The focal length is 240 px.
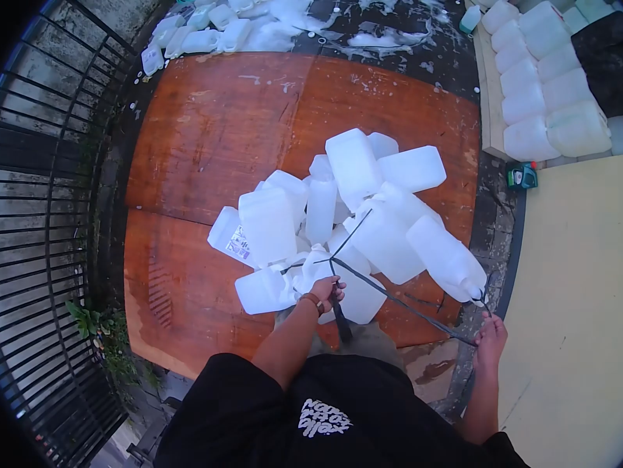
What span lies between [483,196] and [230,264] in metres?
1.735

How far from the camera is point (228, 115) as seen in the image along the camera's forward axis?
1.328m

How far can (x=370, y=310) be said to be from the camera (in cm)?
83.1

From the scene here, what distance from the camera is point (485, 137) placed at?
1.262 meters

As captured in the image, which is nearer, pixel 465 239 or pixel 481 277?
pixel 481 277

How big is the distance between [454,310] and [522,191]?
42.11 inches

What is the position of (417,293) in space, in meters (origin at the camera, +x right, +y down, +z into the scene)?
(0.658, 0.375, 1.360)

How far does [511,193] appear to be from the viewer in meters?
1.331

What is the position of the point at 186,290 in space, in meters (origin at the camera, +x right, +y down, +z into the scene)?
(-0.862, 0.380, 1.451)

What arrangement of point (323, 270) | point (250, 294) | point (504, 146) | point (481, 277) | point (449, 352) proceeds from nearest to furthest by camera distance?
point (481, 277) → point (323, 270) → point (250, 294) → point (504, 146) → point (449, 352)

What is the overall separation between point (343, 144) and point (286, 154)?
0.515m

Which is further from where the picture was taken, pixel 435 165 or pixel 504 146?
pixel 504 146

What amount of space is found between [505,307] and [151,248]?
8.720ft

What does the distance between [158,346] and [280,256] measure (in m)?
1.522

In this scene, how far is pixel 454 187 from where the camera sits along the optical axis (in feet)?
4.306

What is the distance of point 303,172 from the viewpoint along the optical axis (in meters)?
1.316

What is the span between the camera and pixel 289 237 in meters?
0.875

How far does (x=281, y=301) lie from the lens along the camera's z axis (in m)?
0.891

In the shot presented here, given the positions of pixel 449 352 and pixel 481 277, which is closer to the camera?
pixel 481 277

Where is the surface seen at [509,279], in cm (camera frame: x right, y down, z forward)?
(147.7, 35.2, 131.6)

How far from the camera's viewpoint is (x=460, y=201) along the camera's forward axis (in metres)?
1.308

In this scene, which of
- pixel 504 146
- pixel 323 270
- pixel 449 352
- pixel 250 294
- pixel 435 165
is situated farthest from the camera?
pixel 449 352

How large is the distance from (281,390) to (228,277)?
3.810ft
